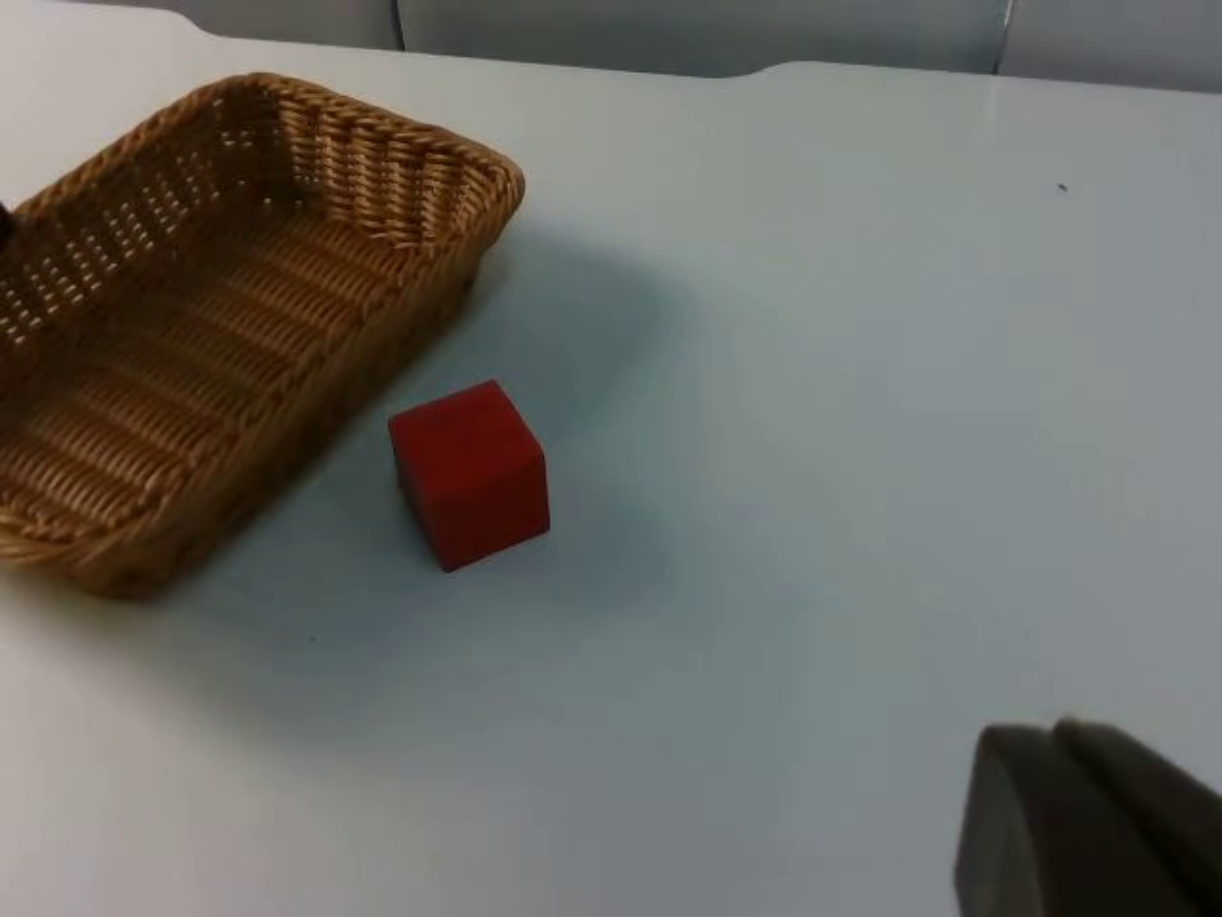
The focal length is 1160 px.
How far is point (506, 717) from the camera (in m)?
0.444
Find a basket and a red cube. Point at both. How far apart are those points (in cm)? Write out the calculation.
Basket: at (214, 291), depth ≈ 60.4 cm
Red cube: at (468, 457), depth ≈ 46.0 cm
Offset across the image ≈ 17.3 cm
Depth offset = 60.4 − 46.0 = 14.4 cm
Straight-line distance = √(offset across the image² + depth offset²) = √(17.3² + 14.4²) = 22.5 cm
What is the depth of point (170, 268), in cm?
60.9
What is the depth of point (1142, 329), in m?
0.596
